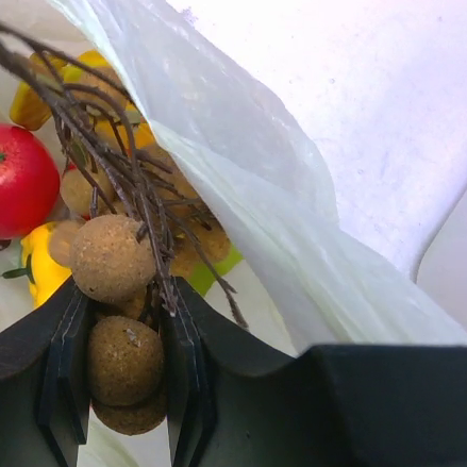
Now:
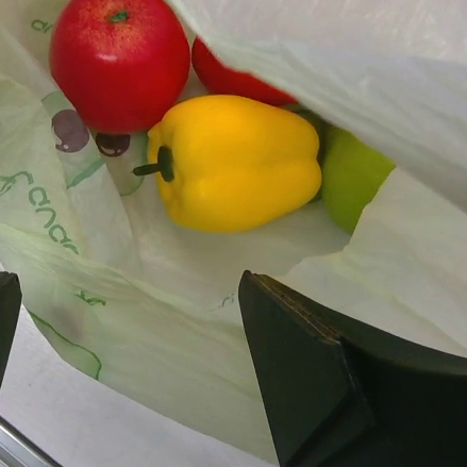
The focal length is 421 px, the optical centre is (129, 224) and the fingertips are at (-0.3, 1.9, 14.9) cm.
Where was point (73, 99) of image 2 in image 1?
out of view
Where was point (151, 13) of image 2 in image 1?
[23, 157]
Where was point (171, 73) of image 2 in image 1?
[39, 200]
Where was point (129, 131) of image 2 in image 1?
[5, 237]
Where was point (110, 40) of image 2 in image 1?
out of view
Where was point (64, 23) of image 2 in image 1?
out of view
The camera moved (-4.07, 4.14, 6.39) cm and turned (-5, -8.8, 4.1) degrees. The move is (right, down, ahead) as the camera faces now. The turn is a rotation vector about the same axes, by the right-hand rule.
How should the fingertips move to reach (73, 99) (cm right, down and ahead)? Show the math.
Match in image 1: out of view, so can't triangulate
Depth by eye ≈ 22.5 cm
Right of the camera = (x − centre x) × depth ÷ focal length = (73 − 129) × 22.5 ÷ 421 = -3.0 cm
Down from the camera = (y − centre y) × depth ÷ focal length = (99 − 224) × 22.5 ÷ 421 = -6.7 cm
Offset = (right, down, depth) − fingertips = (-3.0, -6.7, 22.5) − (-0.3, 1.9, 14.9) = (-2.7, -8.6, 7.6) cm
Is that point where the fingertips would close? no
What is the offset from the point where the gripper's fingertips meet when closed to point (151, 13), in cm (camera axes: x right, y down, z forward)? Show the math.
Match in image 1: (23, 157)
Lens distortion: small
With the camera's turn undone = (23, 157) rotated by (5, 8.8, -4.1) degrees = (83, 126)
Parallax in y = 126 − 13 = 113 px
Pixels from centre = 126 − 224 = -98 px
Depth = (focal length × move down − pixels from centre × move ahead) ÷ parallax = (421 × 4.14 − (-98) × 6.39) ÷ 113 = (1742.94 − (-626.22)) ÷ 113 = 2369.16 ÷ 113 = 21.0 cm
Right of the camera = (x − centre x) × depth ÷ focal length = (151 − 129) × 21.0 ÷ 421 = 1.1 cm
Down from the camera = (y − centre y) × depth ÷ focal length = (13 − 224) × 21.0 ÷ 421 = -10.5 cm
Offset = (right, down, depth) − fingertips = (1.1, -10.5, 21.0) − (-0.3, 1.9, 14.9) = (1.4, -12.4, 6.1) cm
Is that point where the fingertips would close? no
